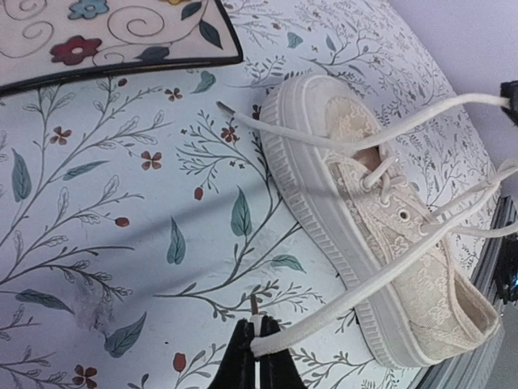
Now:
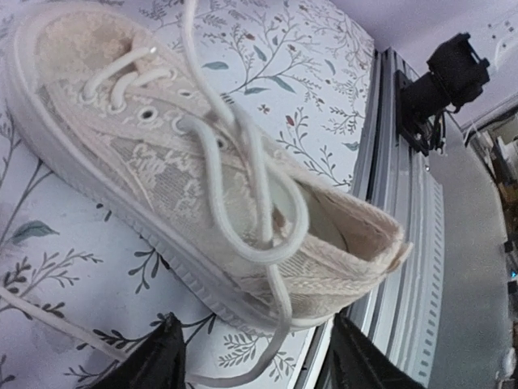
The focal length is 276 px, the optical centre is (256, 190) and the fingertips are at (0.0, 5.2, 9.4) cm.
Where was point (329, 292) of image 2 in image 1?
[457, 344]
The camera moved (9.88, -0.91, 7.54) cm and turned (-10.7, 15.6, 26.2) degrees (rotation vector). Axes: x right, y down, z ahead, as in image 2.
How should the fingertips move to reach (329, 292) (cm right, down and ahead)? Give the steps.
In image 1: (457, 344)
Lens distortion: too large to triangulate
Estimated depth ≈ 9.8 cm
Right of the camera ≈ 2.8 cm
Down from the camera ≈ 3.9 cm
Offset = (right, down, depth) − fingertips = (2.8, 3.9, 9.8) − (0.0, 5.2, 9.4) = (2.8, -1.3, 0.4) cm
Between the fingers? maybe
